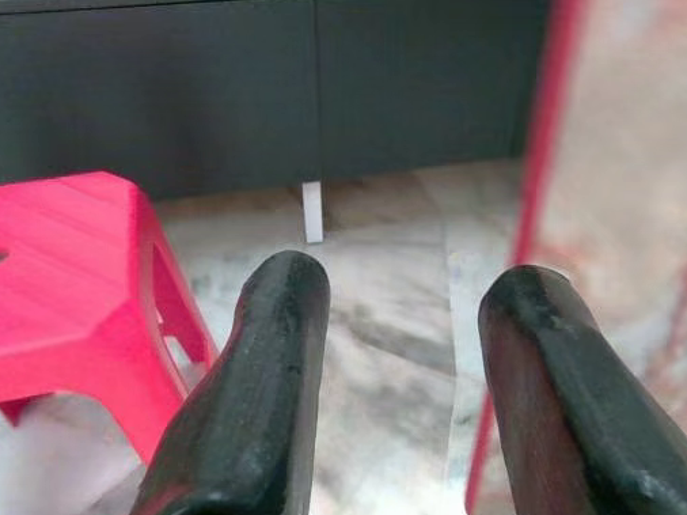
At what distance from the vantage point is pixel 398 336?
996 mm

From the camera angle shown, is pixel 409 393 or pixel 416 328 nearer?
pixel 409 393

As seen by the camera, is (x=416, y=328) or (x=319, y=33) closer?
(x=319, y=33)

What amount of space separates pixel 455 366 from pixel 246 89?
1.880 ft

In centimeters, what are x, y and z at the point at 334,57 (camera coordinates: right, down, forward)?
(-1.4, -30.7, 85.9)

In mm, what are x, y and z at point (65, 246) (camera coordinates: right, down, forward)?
(-269, -10, 542)

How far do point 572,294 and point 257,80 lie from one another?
837 millimetres

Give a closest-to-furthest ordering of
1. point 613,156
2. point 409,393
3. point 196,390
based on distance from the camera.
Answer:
point 196,390 → point 613,156 → point 409,393

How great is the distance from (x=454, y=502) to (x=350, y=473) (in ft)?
0.507

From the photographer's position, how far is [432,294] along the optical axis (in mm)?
1074

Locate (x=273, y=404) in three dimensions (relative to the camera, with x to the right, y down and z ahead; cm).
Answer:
(-0.8, 1.7, 6.1)

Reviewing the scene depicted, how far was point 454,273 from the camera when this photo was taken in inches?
43.97

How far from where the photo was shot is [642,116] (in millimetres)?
287

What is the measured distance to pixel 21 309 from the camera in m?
0.479

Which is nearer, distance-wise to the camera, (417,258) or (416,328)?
(416,328)

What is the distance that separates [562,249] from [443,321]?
2.302ft

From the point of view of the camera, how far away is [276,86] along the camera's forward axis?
0.869 m

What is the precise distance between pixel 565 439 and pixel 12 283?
1.794ft

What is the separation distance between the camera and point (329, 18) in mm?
828

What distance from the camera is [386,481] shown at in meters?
0.791

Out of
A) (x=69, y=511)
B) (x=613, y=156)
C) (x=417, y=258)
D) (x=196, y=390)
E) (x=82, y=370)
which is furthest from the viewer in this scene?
(x=417, y=258)

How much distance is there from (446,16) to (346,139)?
9.73 inches

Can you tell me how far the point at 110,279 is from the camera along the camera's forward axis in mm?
507
